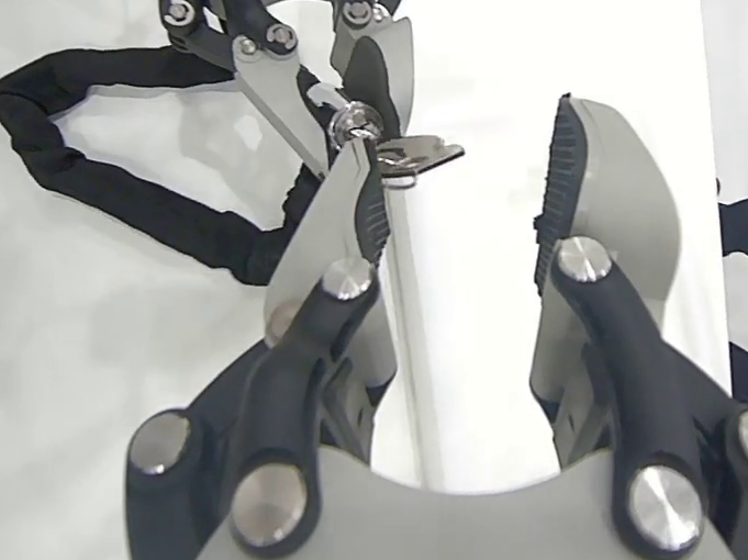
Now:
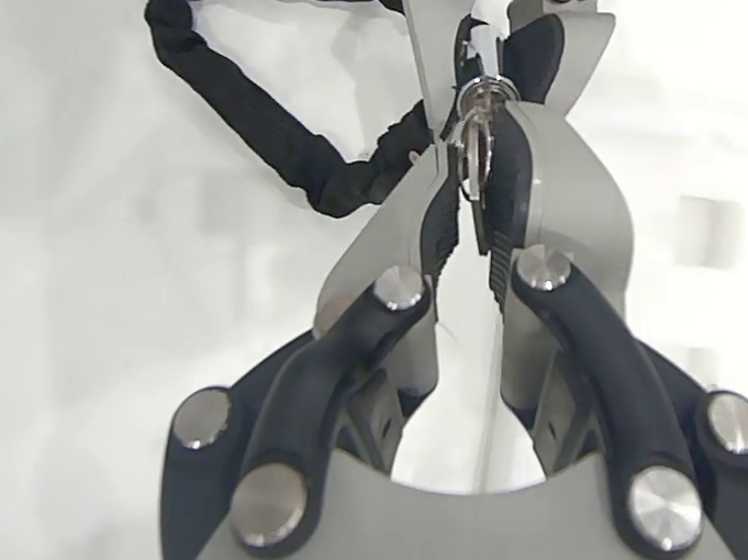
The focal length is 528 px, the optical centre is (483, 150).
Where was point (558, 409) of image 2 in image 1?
on the gripper
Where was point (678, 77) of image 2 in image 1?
[494, 67]
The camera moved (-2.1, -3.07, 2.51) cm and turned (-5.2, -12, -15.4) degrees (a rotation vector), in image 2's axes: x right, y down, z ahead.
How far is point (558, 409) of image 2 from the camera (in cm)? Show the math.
In image 1: it moves with the camera, so can't triangulate
Depth by eye ~ 8.2 cm
